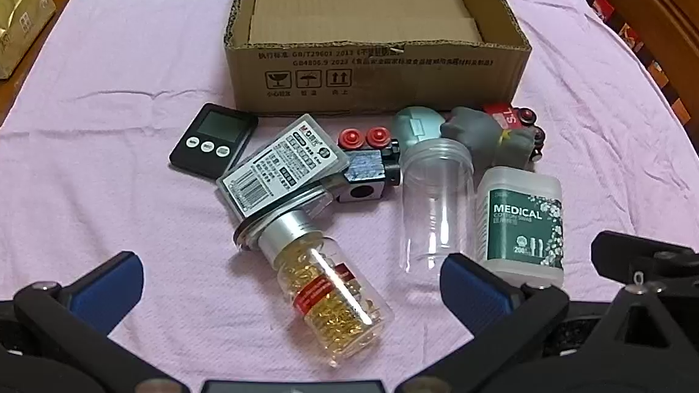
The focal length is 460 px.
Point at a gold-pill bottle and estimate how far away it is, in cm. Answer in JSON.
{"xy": [336, 302], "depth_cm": 25.4}
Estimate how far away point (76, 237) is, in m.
0.323
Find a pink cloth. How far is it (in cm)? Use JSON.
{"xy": [78, 186], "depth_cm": 35.3}
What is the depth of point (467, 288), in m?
0.123
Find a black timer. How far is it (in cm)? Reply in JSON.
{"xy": [218, 133], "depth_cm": 38.0}
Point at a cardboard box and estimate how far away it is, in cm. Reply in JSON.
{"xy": [343, 18], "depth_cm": 47.5}
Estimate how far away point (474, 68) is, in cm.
35.6
